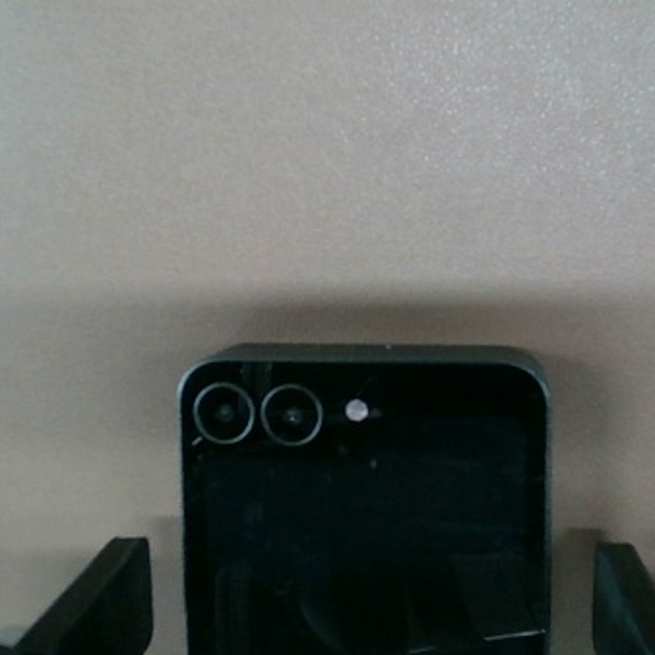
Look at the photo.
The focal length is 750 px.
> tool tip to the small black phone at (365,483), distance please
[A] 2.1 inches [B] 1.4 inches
B
